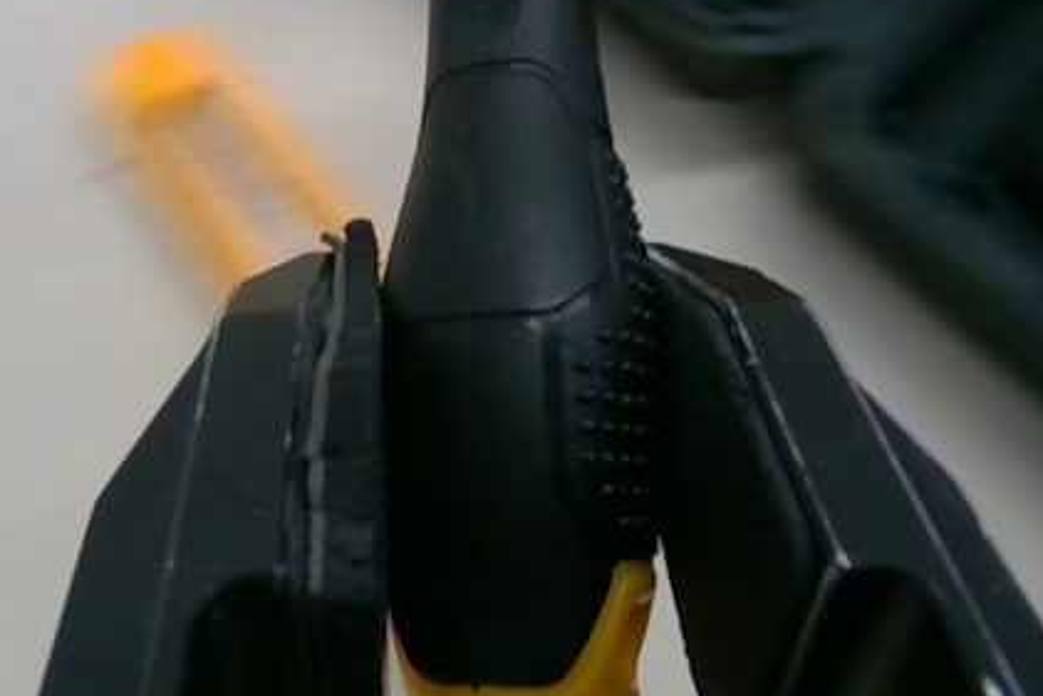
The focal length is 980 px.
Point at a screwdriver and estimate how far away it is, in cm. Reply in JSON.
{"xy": [521, 343], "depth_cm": 8.0}
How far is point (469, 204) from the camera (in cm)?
8.8
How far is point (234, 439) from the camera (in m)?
0.065
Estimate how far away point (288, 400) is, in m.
0.067
